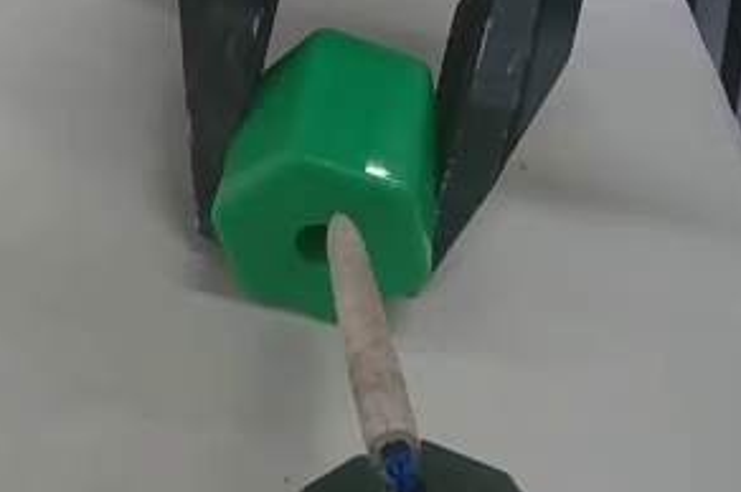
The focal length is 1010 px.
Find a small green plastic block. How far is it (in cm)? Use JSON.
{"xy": [336, 138], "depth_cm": 13.8}
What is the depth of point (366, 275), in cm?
12.5
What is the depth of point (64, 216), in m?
0.15
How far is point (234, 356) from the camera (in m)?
0.14
